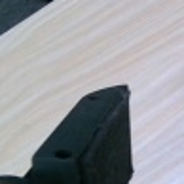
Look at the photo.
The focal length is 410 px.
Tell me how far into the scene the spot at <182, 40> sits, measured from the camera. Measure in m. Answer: Depth: 0.312 meters.
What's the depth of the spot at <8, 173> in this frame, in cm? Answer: About 34.5 centimeters.
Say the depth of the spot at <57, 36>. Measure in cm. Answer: The spot at <57, 36> sits about 37.4 centimeters away.
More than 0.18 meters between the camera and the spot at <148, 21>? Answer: Yep
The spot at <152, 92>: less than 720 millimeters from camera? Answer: Yep
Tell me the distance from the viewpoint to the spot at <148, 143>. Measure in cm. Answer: The camera is 29.0 centimeters from the spot at <148, 143>.
